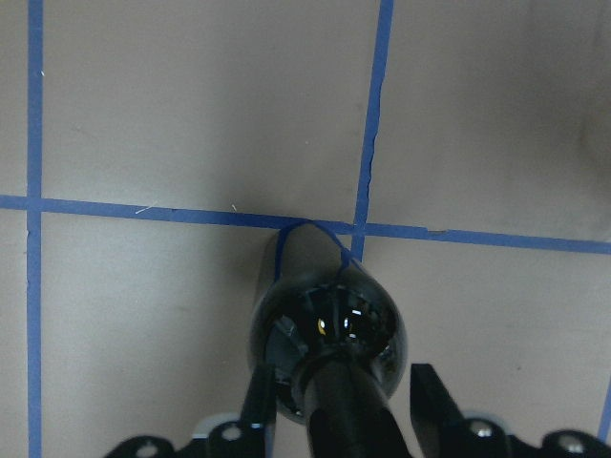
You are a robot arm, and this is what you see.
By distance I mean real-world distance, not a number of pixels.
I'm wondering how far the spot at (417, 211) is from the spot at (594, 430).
About 0.265 m apart.
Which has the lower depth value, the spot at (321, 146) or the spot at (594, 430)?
The closer one is the spot at (321, 146).
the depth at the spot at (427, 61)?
0.329 m, roughly.
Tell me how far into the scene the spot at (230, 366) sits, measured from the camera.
About 0.356 m from the camera.
